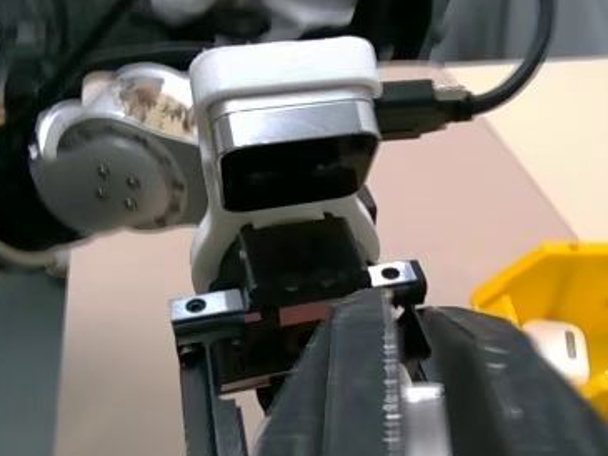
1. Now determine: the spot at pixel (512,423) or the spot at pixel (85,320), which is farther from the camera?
The spot at pixel (85,320).
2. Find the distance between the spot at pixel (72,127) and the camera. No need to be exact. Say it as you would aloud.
Twenty-eight centimetres.
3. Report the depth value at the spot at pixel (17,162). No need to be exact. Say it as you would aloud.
Thirty-one centimetres.
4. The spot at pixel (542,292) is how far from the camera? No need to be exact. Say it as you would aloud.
Forty centimetres.
